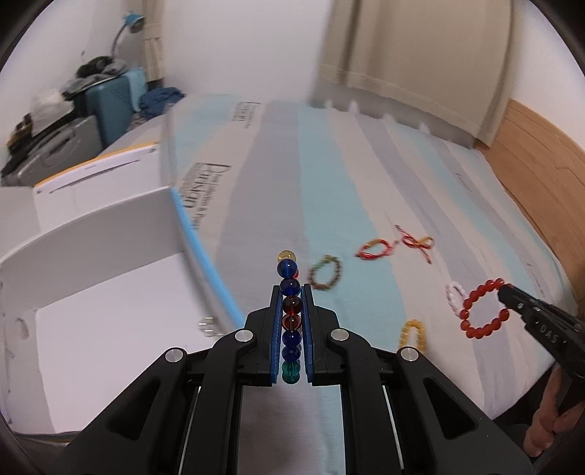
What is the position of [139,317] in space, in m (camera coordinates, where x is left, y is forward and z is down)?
(0.206, 0.241, 0.105)

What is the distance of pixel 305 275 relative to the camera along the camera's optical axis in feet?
1.109

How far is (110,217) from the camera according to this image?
8.57 inches

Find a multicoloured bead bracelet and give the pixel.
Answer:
(290, 311)

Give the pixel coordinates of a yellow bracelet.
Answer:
[413, 332]

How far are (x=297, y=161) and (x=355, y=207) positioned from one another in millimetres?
236

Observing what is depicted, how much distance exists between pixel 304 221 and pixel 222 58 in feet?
3.489

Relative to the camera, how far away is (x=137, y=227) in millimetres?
254

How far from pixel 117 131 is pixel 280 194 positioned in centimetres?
86.5

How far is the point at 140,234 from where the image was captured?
0.264 meters

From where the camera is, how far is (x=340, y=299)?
0.318 meters

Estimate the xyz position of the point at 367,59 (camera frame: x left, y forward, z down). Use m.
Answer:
(-0.366, 0.767, -0.863)

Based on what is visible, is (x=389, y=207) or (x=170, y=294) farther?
(x=389, y=207)

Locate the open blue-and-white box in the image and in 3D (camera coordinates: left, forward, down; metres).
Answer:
[109,255], at (0.260, 0.245, 0.023)

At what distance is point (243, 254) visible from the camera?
35.0 centimetres

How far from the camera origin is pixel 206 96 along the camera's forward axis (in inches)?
36.76

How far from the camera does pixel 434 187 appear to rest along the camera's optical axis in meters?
0.678

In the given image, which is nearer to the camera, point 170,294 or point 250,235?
point 170,294

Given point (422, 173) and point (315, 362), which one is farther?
point (422, 173)

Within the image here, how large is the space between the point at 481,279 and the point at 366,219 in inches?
12.90
